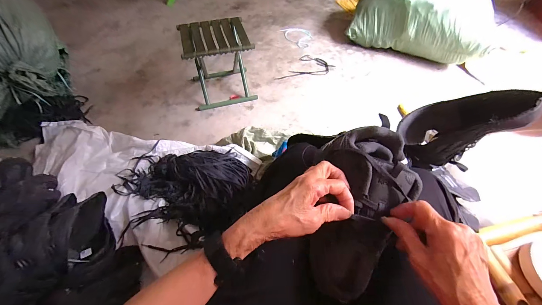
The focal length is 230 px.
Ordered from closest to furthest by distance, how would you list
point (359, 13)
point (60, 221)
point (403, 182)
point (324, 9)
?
point (403, 182) → point (60, 221) → point (359, 13) → point (324, 9)

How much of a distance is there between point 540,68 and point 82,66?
2.732 meters

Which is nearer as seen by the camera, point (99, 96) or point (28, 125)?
point (28, 125)

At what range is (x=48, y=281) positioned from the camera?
56.6cm

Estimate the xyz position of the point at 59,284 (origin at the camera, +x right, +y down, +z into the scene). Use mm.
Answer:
(-533, 334, 580)

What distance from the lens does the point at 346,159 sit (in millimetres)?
319

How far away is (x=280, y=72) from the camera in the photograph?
1368mm

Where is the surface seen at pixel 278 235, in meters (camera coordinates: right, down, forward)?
(0.008, 0.091, 0.252)

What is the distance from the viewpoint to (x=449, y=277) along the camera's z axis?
230 millimetres

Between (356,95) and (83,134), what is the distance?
1.307 meters

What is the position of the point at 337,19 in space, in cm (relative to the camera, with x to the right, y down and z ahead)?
(51.5, -103.1, 178.4)

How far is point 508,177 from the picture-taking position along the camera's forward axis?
111.4 cm

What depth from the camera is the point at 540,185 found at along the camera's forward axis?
1.025 metres

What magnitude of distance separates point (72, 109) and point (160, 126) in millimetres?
491

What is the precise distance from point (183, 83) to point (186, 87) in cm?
4.4

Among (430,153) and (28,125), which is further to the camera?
(28,125)

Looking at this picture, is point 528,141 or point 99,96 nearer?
point 528,141

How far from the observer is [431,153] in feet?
1.531

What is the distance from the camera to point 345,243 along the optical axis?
310mm

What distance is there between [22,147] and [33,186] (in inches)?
17.94

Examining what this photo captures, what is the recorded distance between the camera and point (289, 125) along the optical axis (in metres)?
1.118

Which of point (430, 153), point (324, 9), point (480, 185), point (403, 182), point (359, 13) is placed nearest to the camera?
point (403, 182)

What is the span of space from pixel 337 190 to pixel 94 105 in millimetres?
1423
